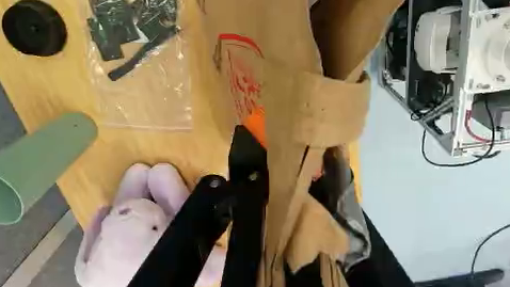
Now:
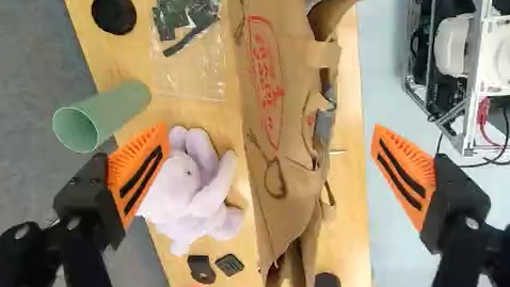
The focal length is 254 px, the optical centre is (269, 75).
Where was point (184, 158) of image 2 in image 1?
[148, 209]
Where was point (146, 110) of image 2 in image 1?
[93, 147]
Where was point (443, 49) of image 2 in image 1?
[424, 45]
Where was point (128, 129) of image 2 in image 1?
[73, 172]
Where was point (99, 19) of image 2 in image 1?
[15, 38]
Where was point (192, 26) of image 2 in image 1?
[144, 40]
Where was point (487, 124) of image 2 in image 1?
[471, 120]
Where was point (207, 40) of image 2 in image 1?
[165, 56]
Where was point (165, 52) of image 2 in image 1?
[111, 75]
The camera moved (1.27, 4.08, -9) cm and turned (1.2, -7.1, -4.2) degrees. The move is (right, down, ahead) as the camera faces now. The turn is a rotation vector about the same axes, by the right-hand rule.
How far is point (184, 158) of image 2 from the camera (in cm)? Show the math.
Match in image 1: (148, 209)
Lens distortion: small
With the camera's turn undone = (148, 209) rotated by (-1.2, 7.1, 4.2) degrees = (174, 201)
Shift in y = 201 - 158 = 43 px
Pixels from centre = 201 - 75 = 126 px
Depth = (focal length * move down - pixels from centre * move ahead) / shift = (254 * 4.08 - 126 * (-9)) / 43 = (1036.32 - (-1134)) / 43 = 2170.32 / 43 = 50.5 cm
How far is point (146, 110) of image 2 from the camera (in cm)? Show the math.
Match in image 1: (93, 147)
Lens distortion: small
With the camera's turn undone = (93, 147) rotated by (-1.2, 7.1, 4.2) degrees = (131, 136)
Shift in y = 136 - 110 = 26 px
Pixels from centre = 136 - 75 = 61 px
Depth = (focal length * move down - pixels from centre * move ahead) / shift = (254 * 4.08 - 61 * (-9)) / 26 = (1036.32 - (-549)) / 26 = 1585.32 / 26 = 61.0 cm
